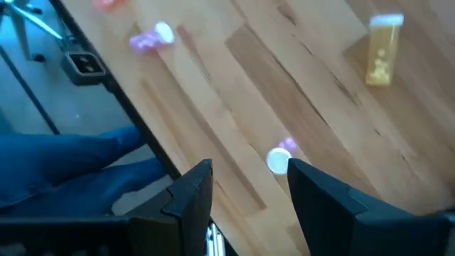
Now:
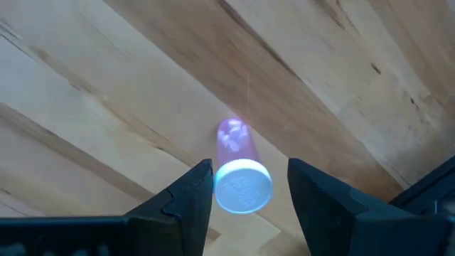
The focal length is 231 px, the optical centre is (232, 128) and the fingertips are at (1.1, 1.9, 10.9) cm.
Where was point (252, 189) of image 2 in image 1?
[283, 160]
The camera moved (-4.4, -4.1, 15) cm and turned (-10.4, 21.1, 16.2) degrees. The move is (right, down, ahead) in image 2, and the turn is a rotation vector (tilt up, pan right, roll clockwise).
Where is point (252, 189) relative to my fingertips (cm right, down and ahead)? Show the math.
In image 1: (283, 160)
Lens distortion: small
Without the rotation = (283, 160) rotated by (10.4, -21.1, -16.2) degrees = (199, 115)
Shift in y = 115 - 189 = -74 px
Pixels from centre = 115 - 128 = -13 px
Depth = (focal length * move down - pixels from centre * move ahead) / shift = (231 * (-4.1) - (-13) * 15) / (-74) = (-947.1 - (-195)) / (-74) = -752.1 / (-74) = 10.2 cm
Right of the camera = (x - centre x) * depth / focal length = (252 - 232) * 10.2 / 231 = 0.9 cm
Down from the camera = (y - centre y) * depth / focal length = (189 - 128) * 10.2 / 231 = 2.7 cm
Offset = (right, down, depth) - fingertips = (0.9, 2.7, 10.2) - (1.1, 1.9, 10.9) = (-0.2, 0.8, -0.7) cm
Between the fingers? yes
